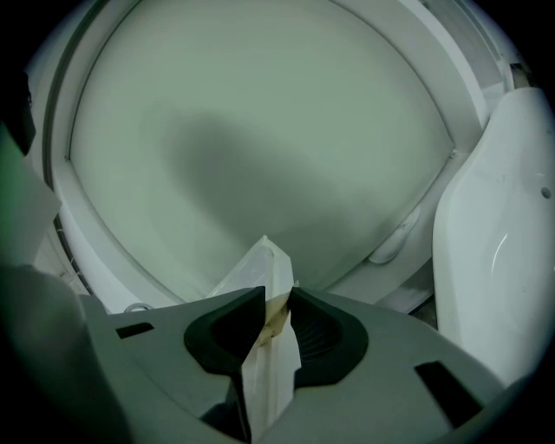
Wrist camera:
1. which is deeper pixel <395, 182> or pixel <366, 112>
pixel <395, 182>
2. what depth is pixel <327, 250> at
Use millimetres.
411
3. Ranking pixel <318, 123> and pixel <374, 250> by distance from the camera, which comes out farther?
pixel <374, 250>
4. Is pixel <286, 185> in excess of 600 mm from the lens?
no
